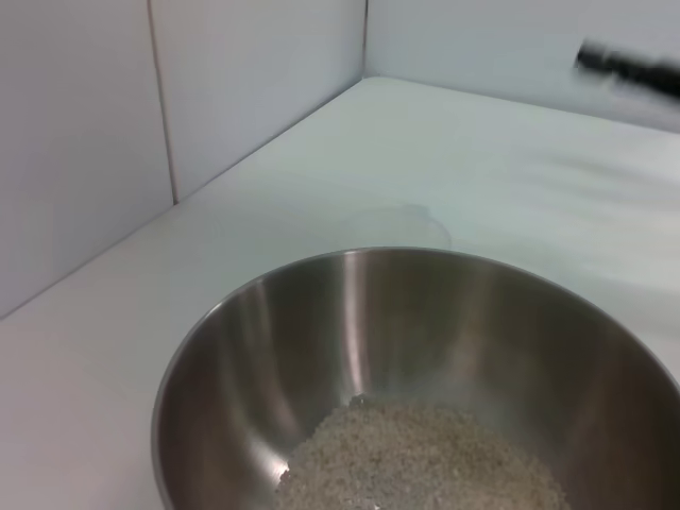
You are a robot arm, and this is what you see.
Question: What is the true 3D distance from the rice at pixel column 425, row 462 to point column 551, row 111 in cm? Return JSON.
Answer: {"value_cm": 55.2}

Question: Range to the grain cup at pixel column 398, row 225 in cm? Return JSON.
Answer: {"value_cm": 55.5}

Question: Ranking point column 346, row 201 and point column 590, row 493 by distance from the camera, which comes out farther? Return JSON.
Answer: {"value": "point column 346, row 201"}

Question: Is the rice at pixel column 425, row 462 or is point column 180, row 17 the farther one from the camera? Return JSON.
Answer: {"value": "point column 180, row 17"}

Question: How much more distant from the viewpoint is point column 235, row 63 than point column 607, row 309 in cm? Return JSON.
Answer: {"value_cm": 12.6}

